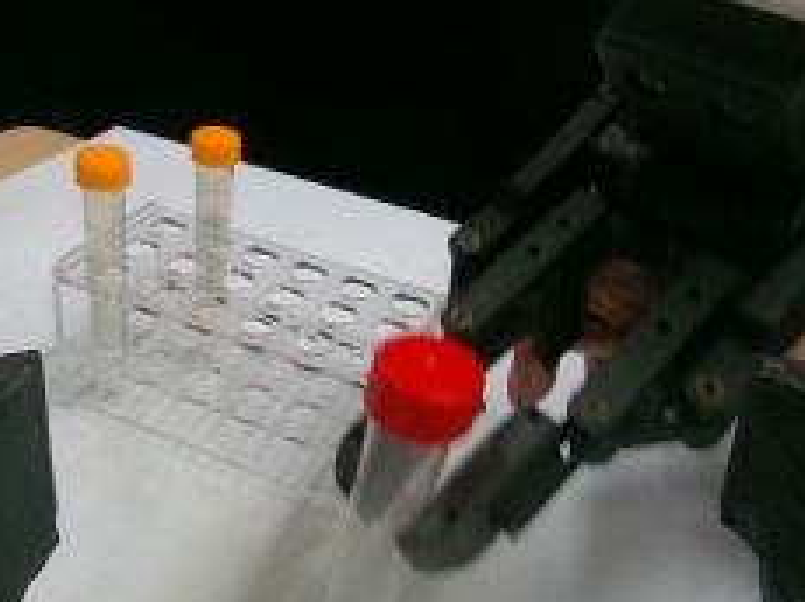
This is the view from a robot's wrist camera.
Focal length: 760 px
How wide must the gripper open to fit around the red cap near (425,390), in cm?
2.0 cm
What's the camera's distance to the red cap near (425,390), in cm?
13.6 cm
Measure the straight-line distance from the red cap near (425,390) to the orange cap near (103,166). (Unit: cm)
20.0 cm
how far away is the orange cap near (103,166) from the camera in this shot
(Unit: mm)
289 mm
